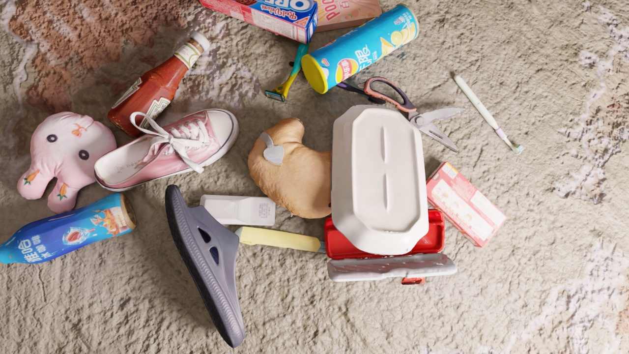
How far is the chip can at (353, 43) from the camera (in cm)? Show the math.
Edges: (306, 78), (416, 19)
Actual size across the view ≈ 22.0 cm
Size in pixels = sqrt((416 - 306)^2 + (78 - 19)^2) = 125 px
Focal length ≈ 450 px
Depth = focal length * actual size / size in pixels = 450 * 22.0 / 125 = 79.2 cm
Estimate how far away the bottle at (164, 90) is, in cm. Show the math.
Edges: (204, 36), (119, 128)
Actual size across the view ≈ 20.7 cm
Size in pixels = sqrt((204 - 119)^2 + (128 - 36)^2) = 125 px
Depth = focal length * actual size / size in pixels = 450 * 20.7 / 125 = 74.5 cm
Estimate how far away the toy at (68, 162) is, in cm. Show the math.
Edges: (87, 115), (34, 199)
Actual size across the view ≈ 15.6 cm
Size in pixels = sqrt((87 - 34)^2 + (199 - 115)^2) = 99 px
Depth = focal length * actual size / size in pixels = 450 * 15.6 / 99 = 70.9 cm
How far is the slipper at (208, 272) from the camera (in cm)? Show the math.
Edges: (167, 185), (243, 340)
Actual size across the view ≈ 27.0 cm
Size in pixels = sqrt((243 - 167)^2 + (340 - 185)^2) = 173 px
Depth = focal length * actual size / size in pixels = 450 * 27.0 / 173 = 70.2 cm
